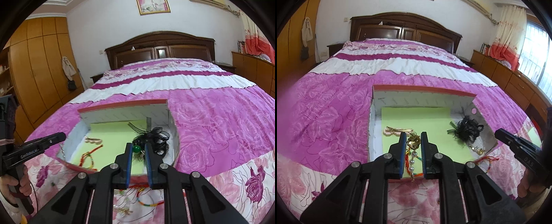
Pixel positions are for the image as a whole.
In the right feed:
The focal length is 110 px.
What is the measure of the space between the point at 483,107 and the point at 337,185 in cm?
48.1

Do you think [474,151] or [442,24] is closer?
[474,151]

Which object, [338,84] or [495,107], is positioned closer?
[338,84]

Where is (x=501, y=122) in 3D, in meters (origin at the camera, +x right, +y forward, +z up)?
(0.395, 0.342, -0.053)

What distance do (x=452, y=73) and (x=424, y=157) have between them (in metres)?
0.682

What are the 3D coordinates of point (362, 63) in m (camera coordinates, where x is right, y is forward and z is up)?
(-0.298, 0.532, 0.274)

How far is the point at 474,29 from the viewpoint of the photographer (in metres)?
1.481

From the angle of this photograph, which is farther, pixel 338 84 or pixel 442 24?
pixel 442 24

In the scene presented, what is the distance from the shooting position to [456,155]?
204 millimetres

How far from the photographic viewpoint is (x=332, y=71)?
0.394 meters

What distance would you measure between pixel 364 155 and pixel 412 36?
1832mm

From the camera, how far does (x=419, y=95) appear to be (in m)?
0.236

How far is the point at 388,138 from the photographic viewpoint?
0.209 meters

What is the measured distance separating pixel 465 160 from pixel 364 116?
25.5cm

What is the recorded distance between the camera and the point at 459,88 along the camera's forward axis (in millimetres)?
468

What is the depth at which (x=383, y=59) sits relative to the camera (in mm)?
640

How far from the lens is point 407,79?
42.4 centimetres
